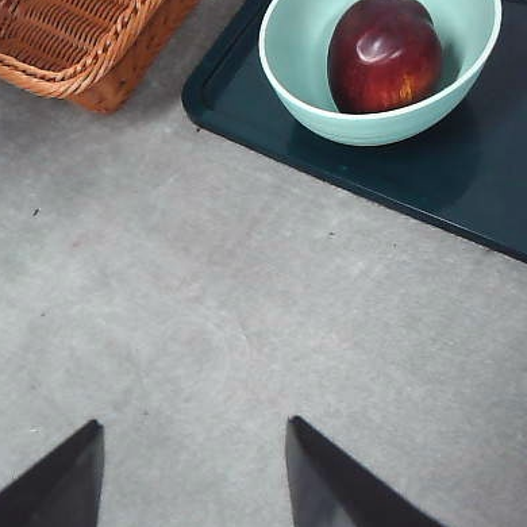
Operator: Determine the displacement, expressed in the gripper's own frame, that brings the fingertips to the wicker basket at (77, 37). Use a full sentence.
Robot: Measured from the fingertips in the tool frame, the wicker basket at (77, 37) lies 0.084 m to the left, 0.085 m up and 0.385 m forward.
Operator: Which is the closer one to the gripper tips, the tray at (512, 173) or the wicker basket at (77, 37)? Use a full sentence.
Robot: Considering the tray at (512, 173) and the wicker basket at (77, 37), the one nearest the gripper tips turns out to be the tray.
